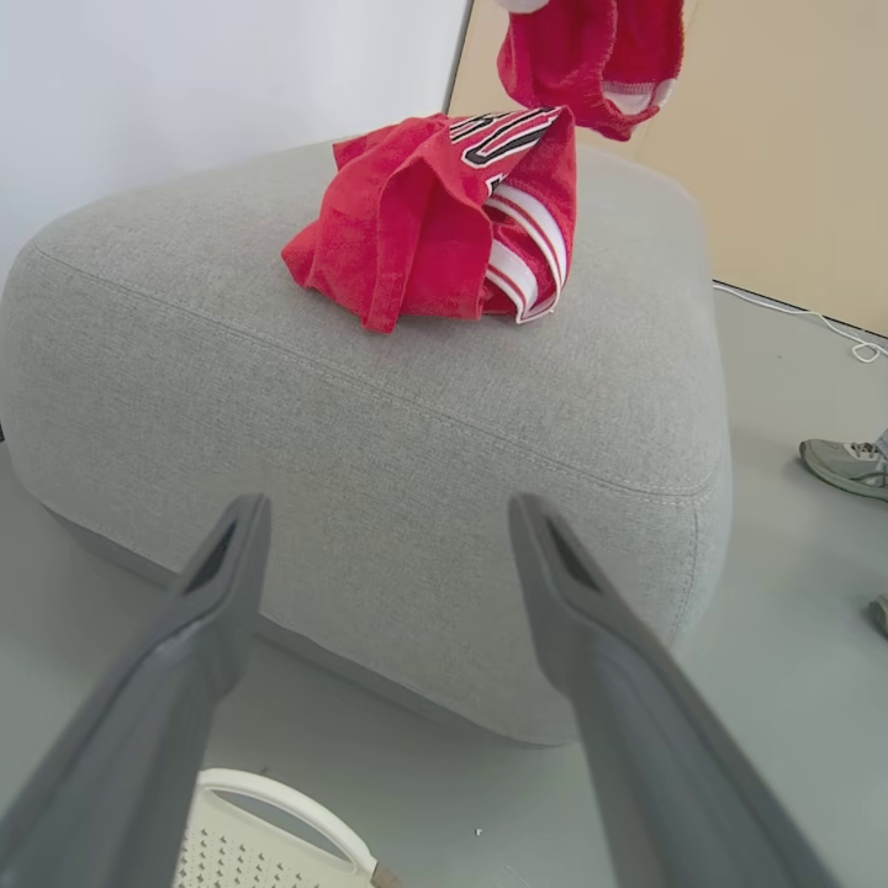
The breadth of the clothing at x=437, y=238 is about 4.1 inches.
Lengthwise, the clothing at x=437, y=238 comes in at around 6.4 inches.
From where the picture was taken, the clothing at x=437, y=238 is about 12.4 inches away.
